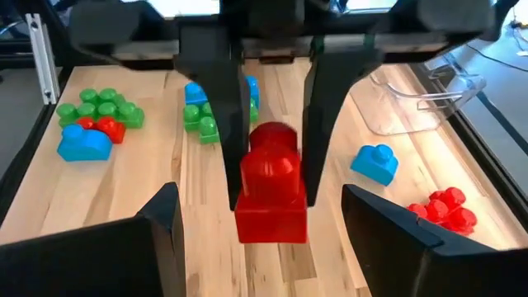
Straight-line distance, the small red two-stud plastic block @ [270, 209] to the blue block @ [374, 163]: 12.8 in.
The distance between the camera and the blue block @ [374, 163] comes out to 15.7 in.
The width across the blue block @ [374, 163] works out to 2.3 in.
